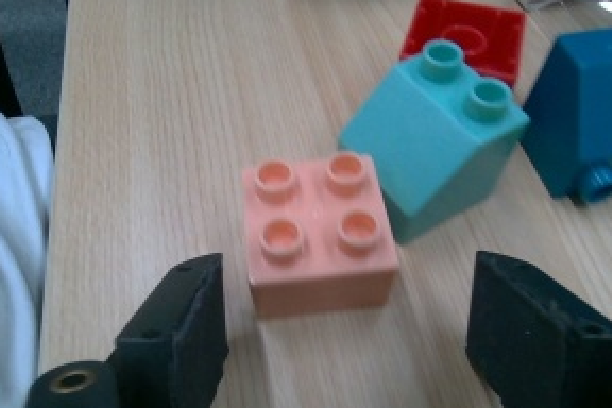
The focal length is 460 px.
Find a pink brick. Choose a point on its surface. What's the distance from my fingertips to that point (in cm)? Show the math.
Where the fingertips would meet: pixel (346, 279), depth ≈ 11.2 cm
Pink brick: pixel (317, 232), depth ≈ 10.1 cm
Ahead = object depth - fingertip depth = 10.1 - 11.2 = -1.1 cm
Right of the fingertips ≈ -0.7 cm
Down from the fingertips ≈ -1.1 cm
Straight-line distance = √(ahead² + right² + down²) = √((-1.1)² + (-0.7)² + (-1.1)²) = 1.7 cm
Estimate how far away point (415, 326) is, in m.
0.11
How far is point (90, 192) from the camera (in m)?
0.13
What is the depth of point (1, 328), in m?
0.15
